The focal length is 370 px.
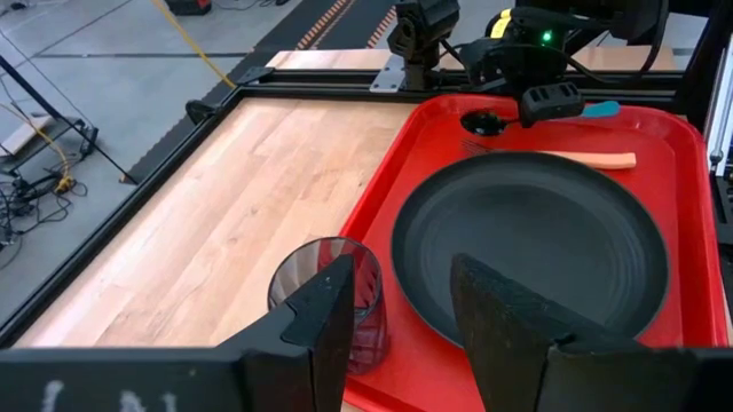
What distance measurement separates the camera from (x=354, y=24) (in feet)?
9.598

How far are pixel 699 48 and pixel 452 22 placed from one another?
0.295 metres

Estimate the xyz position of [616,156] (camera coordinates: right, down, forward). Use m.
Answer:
(0.294, -0.063, 0.437)

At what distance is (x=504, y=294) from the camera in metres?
0.077

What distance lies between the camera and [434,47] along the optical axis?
56.3 cm

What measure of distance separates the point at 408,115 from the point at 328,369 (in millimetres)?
559

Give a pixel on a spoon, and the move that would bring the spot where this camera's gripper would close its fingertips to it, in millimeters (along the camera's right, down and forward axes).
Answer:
(487, 120), offset (157, -145, 415)

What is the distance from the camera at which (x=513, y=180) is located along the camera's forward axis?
0.430m

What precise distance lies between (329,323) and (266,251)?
419 mm

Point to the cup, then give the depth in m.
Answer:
[369, 329], 0.283 m

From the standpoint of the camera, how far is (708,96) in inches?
16.72

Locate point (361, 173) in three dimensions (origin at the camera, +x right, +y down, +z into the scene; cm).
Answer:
(-1.2, -5.1, 52.6)

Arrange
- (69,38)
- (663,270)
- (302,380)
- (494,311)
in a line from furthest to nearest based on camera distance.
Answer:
(69,38) → (663,270) → (494,311) → (302,380)

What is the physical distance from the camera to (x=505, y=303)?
7.2cm

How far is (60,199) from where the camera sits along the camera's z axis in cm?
209.8

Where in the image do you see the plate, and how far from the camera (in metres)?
(538, 239), 0.386 metres

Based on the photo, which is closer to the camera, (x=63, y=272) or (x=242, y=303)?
(x=242, y=303)

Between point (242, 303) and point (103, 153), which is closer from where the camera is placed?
point (242, 303)

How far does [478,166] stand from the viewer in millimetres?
439

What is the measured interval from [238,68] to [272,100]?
2411 millimetres
